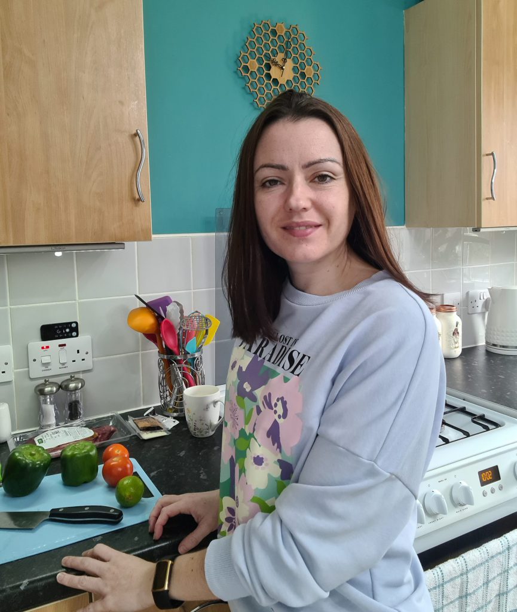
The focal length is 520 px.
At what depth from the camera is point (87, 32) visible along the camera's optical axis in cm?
112

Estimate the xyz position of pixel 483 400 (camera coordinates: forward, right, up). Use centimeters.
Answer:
(160, 69, -29)

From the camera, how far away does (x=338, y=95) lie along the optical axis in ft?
6.19

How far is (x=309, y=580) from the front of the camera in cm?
68

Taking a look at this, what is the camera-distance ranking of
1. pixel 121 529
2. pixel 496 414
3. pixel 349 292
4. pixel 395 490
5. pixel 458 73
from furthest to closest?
1. pixel 458 73
2. pixel 496 414
3. pixel 121 529
4. pixel 349 292
5. pixel 395 490

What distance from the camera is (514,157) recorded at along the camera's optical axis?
5.91 feet

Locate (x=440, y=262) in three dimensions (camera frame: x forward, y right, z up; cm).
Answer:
(216, 75, 18)

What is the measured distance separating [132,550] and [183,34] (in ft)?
4.65

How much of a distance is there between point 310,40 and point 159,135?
0.67 meters

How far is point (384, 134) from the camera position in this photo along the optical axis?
79.1 inches

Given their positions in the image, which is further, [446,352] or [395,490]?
[446,352]

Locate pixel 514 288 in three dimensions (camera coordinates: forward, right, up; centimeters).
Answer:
(207, 101, 7)

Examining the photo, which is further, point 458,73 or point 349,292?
point 458,73

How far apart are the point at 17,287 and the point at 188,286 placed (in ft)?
1.63

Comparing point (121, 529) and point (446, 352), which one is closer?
point (121, 529)

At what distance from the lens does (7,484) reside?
1.05 meters

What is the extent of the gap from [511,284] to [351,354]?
6.38 ft

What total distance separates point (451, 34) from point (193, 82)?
929 mm

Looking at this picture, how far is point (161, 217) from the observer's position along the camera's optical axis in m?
1.60

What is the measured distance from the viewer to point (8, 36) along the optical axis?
105 cm

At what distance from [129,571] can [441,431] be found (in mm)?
926

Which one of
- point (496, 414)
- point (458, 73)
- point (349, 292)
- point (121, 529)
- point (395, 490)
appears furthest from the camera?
point (458, 73)

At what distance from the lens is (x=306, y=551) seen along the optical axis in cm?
67
